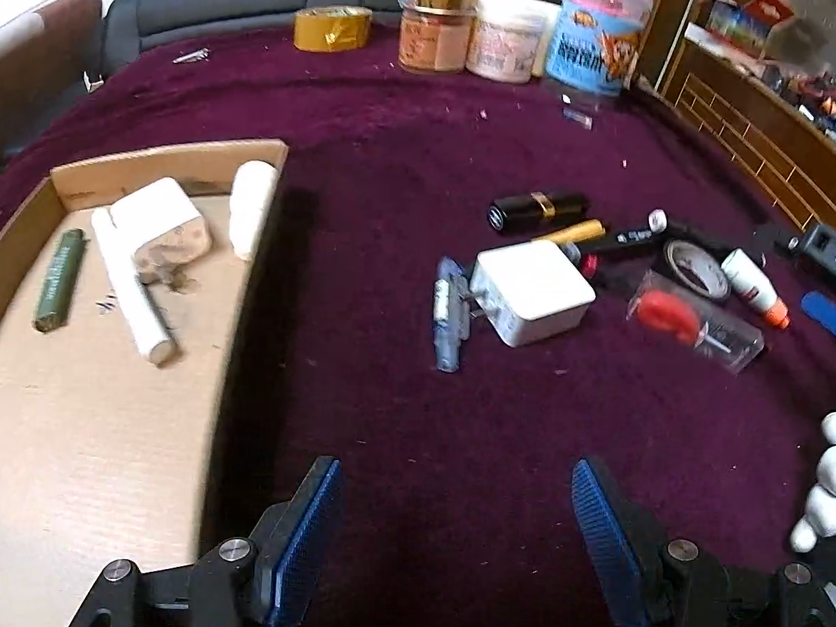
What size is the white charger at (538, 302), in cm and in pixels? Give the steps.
Real size ≈ 5.2 cm
Opposite edges: (501, 247), (559, 333)
Size in the image = √((559 - 501)² + (333 - 247)²) = 104 px
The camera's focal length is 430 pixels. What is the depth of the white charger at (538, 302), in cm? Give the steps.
Depth = focal length · real size / size in the image = 430 · 5.2 / 104 = 21.5 cm
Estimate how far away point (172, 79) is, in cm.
34.9
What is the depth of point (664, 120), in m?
0.415
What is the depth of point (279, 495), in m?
0.147
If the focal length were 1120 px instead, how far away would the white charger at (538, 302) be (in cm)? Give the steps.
Depth = focal length · real size / size in the image = 1120 · 5.2 / 104 = 56.0 cm
